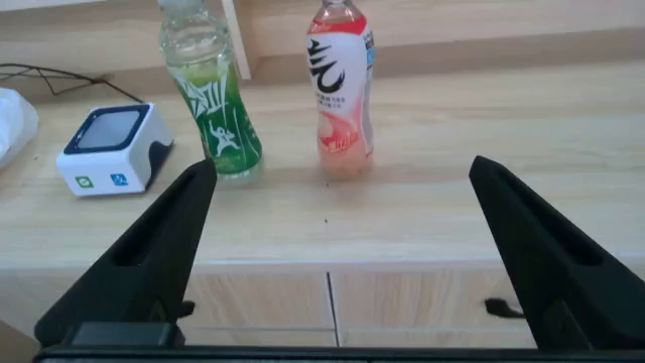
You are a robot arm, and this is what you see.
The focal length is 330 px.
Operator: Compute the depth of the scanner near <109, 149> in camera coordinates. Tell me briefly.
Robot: Approximately 15.4 inches.
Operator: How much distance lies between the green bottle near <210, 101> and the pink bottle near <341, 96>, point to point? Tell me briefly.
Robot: Close to 5.1 inches.
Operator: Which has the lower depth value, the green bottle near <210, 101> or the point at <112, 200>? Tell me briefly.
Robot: The green bottle near <210, 101> is nearer the lens.
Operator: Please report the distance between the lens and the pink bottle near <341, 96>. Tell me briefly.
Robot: Roughly 12.4 inches.
